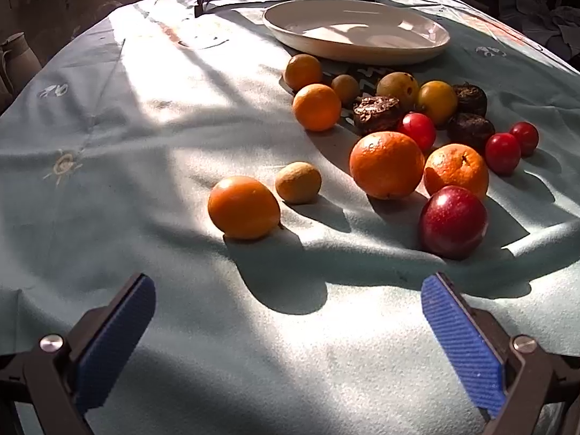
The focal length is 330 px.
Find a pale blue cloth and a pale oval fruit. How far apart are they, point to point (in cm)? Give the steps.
Pale blue cloth: pixel (288, 393), depth: about 10.8 cm
Pale oval fruit: pixel (300, 180), depth: about 19.5 cm
Difference in the image plane: about 8.2 cm
Depth difference = 19.5 - 10.8 = 8.7 cm
Straight-line distance = sqrt(difference in the image plane^2 + depth difference^2) = sqrt(8.2^2 + 8.7^2) = 12.0 cm
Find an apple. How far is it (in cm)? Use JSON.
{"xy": [452, 224], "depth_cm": 15.4}
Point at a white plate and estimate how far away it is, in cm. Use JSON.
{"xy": [351, 30], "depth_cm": 44.4}
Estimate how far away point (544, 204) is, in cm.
18.9
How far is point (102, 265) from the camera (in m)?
0.170
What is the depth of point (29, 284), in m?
0.153
